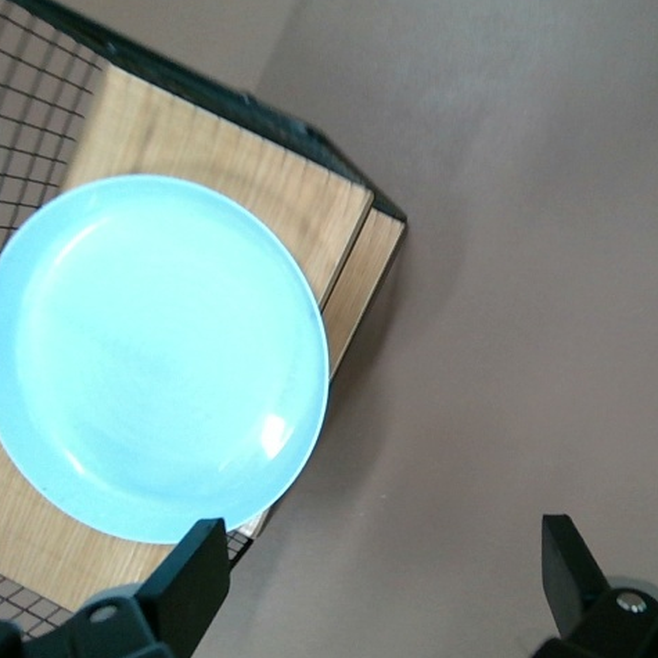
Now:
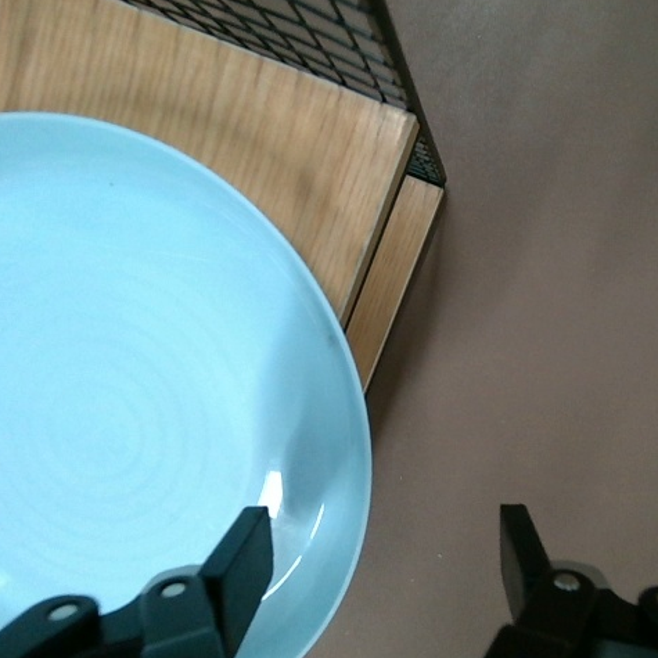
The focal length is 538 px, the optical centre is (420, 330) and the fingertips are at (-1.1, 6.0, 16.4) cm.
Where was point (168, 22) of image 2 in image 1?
[234, 127]
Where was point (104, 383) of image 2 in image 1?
[175, 329]
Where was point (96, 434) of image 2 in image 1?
[167, 360]
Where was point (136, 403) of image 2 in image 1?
[193, 343]
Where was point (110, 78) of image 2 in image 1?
[197, 155]
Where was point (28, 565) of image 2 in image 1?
[110, 438]
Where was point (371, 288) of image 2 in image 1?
[347, 290]
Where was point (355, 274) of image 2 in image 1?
[329, 280]
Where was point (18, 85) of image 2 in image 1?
[142, 154]
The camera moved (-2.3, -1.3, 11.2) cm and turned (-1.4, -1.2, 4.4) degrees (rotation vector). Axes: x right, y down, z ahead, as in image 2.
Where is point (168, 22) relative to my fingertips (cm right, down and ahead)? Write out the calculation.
In image 1: (234, 127)
Lens distortion: small
Corrected for the turn = (234, 127) rotated by (1.4, 1.2, -4.4) degrees = (229, 128)
Disparity in y = 128 - 22 = 106 px
Pixels from centre = 128 - 330 = -202 px
Depth = (focal length * move down - pixels from centre * move ahead) / disparity = (538 * (-1.3) - (-202) * 11.2) / 106 = (-699.4 - (-2262.4)) / 106 = 1563 / 106 = 14.7 cm
Right of the camera = (x - centre x) * depth / focal length = (168 - 420) * 14.7 / 538 = -6.9 cm
Down from the camera = (y - centre y) * depth / focal length = (22 - 330) * 14.7 / 538 = -8.4 cm
Offset = (right, down, depth) - fingertips = (-6.9, -8.4, 14.7) - (-1.1, 6.0, 16.4) = (-5.8, -14.4, -1.7) cm
Is that point where the fingertips would close? no
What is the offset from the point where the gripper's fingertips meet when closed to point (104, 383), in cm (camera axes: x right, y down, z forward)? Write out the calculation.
In image 1: (175, 329)
Lens distortion: small
Corrected for the turn = (175, 329) rotated by (1.4, 1.2, -4.4) degrees = (189, 334)
Disparity in x = 189 - 104 = 85 px
Pixels from centre = 189 - 420 = -231 px
Depth = (focal length * move right - pixels from centre * move ahead) / disparity = (538 * (-2.3) - (-231) * 11.2) / 85 = (-1237.4 - (-2587.2)) / 85 = 1349.8 / 85 = 15.9 cm
Right of the camera = (x - centre x) * depth / focal length = (104 - 420) * 15.9 / 538 = -9.3 cm
Down from the camera = (y - centre y) * depth / focal length = (383 - 330) * 15.9 / 538 = 1.6 cm
Offset = (right, down, depth) - fingertips = (-9.3, 1.6, 15.9) - (-1.1, 6.0, 16.4) = (-8.2, -4.4, -0.5) cm
Is that point where the fingertips would close? no
